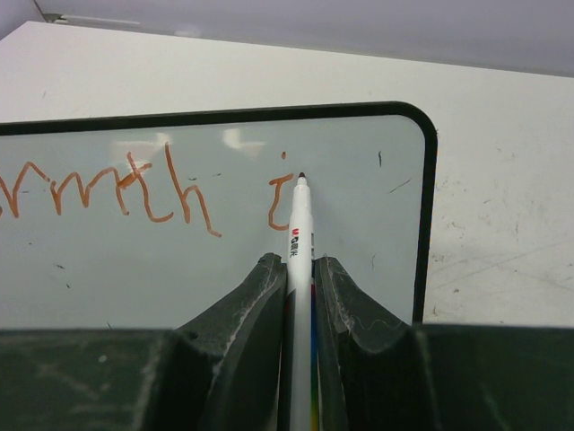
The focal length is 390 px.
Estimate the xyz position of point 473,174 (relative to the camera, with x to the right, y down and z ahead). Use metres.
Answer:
(0.208, -0.046, 0.423)

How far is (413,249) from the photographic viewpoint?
0.691 feet

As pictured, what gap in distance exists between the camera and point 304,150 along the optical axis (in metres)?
0.194

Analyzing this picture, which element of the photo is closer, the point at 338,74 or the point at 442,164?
the point at 442,164

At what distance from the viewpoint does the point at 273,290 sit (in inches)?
4.00

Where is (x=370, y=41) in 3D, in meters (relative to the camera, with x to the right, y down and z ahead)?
(0.136, -0.280, 0.618)

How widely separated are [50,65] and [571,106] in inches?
30.51

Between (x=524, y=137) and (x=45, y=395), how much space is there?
53.0 cm

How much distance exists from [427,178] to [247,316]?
0.142 m

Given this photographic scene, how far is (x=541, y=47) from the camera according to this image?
0.537 metres

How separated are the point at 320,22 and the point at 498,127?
0.328 meters

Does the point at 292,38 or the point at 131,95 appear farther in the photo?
the point at 292,38

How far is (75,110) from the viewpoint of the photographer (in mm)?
563

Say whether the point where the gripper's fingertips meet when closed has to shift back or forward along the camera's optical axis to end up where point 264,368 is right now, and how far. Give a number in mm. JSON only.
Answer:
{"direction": "back", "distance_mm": 76}

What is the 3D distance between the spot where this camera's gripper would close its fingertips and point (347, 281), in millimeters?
42

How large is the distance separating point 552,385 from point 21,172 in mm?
241

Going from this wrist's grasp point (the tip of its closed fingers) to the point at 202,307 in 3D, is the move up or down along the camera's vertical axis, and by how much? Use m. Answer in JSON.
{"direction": "down", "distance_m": 0.038}

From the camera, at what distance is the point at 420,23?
0.571 m

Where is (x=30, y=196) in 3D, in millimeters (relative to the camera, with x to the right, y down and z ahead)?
(-136, -10, 212)

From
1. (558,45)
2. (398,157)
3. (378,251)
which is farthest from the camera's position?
(558,45)

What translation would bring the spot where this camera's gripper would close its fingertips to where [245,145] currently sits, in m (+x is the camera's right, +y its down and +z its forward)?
(-0.025, -0.053, 0.045)

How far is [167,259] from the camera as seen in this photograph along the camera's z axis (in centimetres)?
22.6

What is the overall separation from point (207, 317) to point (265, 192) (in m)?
0.125

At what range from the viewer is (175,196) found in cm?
20.8

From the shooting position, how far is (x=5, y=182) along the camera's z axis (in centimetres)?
21.0

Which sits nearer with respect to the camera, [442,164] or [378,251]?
[378,251]

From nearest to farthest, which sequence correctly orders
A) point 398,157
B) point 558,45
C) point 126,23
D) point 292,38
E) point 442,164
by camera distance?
point 398,157, point 442,164, point 558,45, point 292,38, point 126,23
